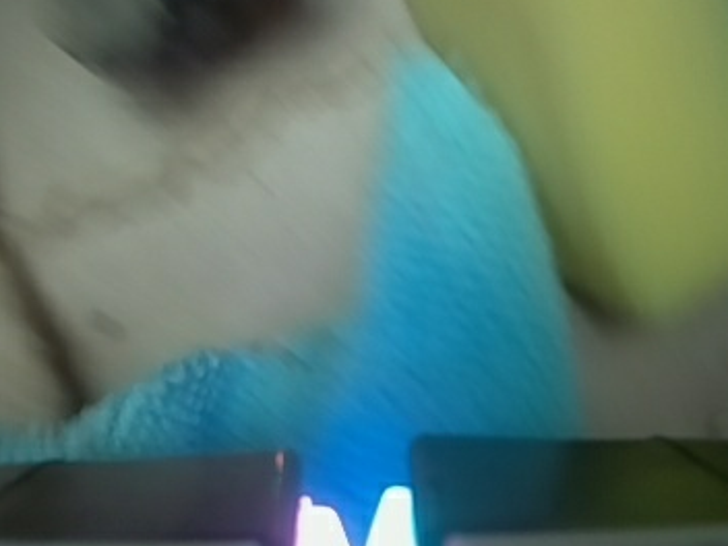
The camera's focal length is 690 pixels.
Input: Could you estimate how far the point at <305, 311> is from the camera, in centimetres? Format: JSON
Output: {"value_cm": 9.4}
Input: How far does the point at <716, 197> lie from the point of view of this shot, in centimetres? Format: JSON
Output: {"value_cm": 7.5}
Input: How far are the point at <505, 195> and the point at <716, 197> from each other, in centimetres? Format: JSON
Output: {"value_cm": 2.3}
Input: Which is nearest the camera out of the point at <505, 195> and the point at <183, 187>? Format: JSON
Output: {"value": "point at <505, 195>"}
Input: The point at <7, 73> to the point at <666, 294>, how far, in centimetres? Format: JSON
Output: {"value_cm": 9.2}
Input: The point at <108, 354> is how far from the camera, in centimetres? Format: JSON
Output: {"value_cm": 9.3}
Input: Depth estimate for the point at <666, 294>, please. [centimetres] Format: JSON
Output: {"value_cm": 7.8}
